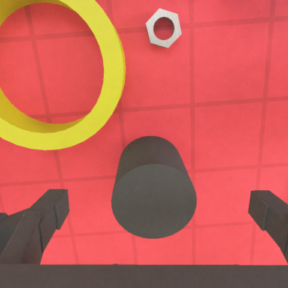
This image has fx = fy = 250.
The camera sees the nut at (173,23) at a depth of 145 millimeters.
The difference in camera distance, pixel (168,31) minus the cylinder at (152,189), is 23 millimeters.
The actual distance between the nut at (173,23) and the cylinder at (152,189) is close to 98 millimeters.
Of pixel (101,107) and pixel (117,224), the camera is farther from pixel (117,224).
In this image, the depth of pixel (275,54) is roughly 161 millimeters.
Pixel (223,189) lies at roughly 192 millimeters from the camera.
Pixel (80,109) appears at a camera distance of 171 millimeters.
